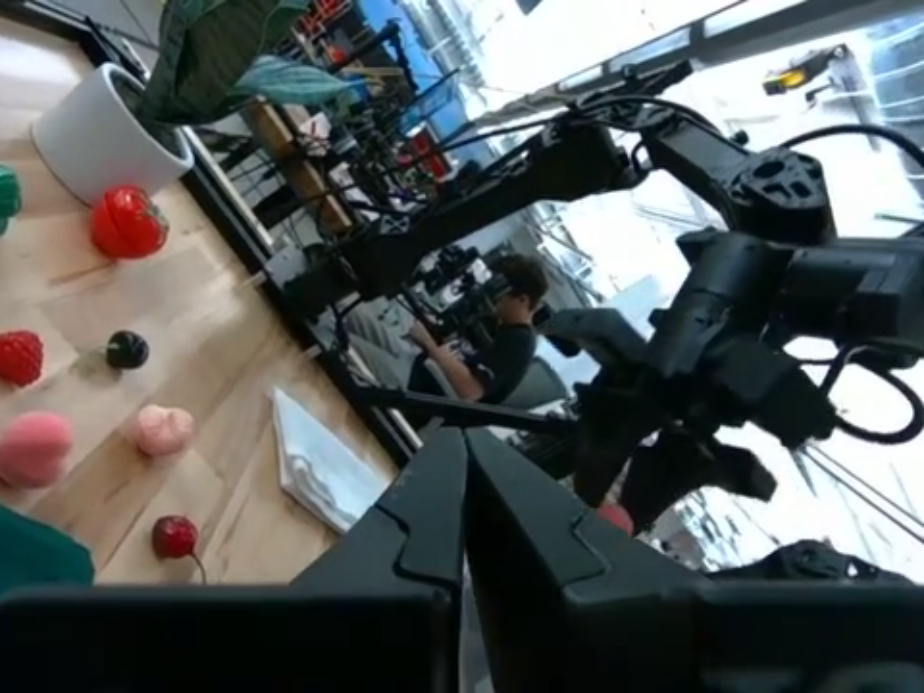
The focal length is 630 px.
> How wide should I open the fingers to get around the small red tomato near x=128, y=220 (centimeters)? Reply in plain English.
Width-wise, the small red tomato near x=128, y=220 comes in at 5.2 cm.
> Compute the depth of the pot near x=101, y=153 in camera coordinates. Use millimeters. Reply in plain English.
The camera is separated from the pot near x=101, y=153 by 463 mm.
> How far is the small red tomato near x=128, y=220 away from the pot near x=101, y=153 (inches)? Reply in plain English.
The real-world distance between the small red tomato near x=128, y=220 and the pot near x=101, y=153 is approximately 2.4 in.
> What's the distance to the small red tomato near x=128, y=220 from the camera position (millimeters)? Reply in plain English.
The range from the camera to the small red tomato near x=128, y=220 is 450 mm.
